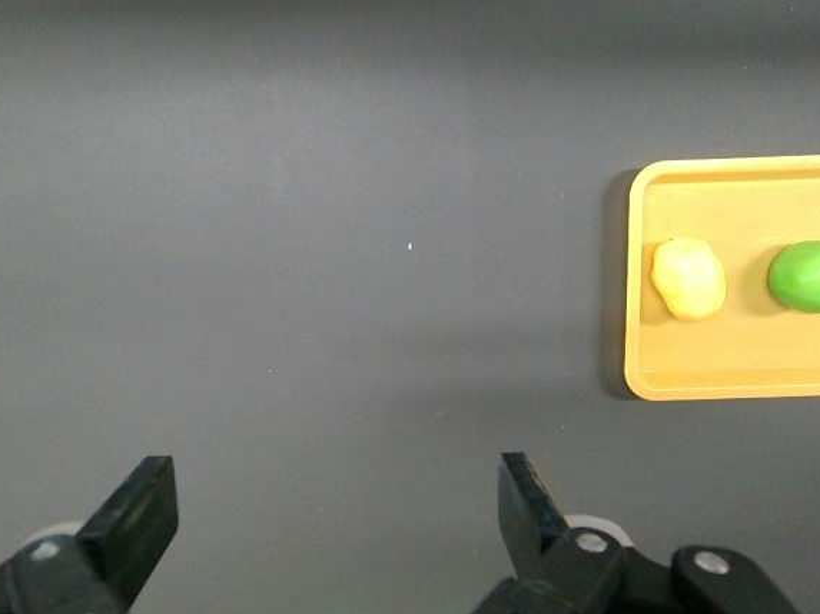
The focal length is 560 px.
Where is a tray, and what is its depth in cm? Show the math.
Pixel: (752, 206)
Opposite edges: (725, 159), (725, 397)
Size in the image = 397 − 159 = 238 px
True size ≈ 26.5 cm
Distance from the camera = focal length × true size / size in the image = 560 × 26.5 / 238 = 62.4 cm
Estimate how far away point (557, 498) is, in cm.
66.9
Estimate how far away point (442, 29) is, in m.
0.596
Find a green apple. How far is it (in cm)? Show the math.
Pixel: (800, 266)
Opposite edges: (797, 244), (797, 309)
Size in the image = 309 − 244 = 65 px
True size ≈ 7.1 cm
Distance from the camera = focal length × true size / size in the image = 560 × 7.1 / 65 = 61.2 cm
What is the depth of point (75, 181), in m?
0.627
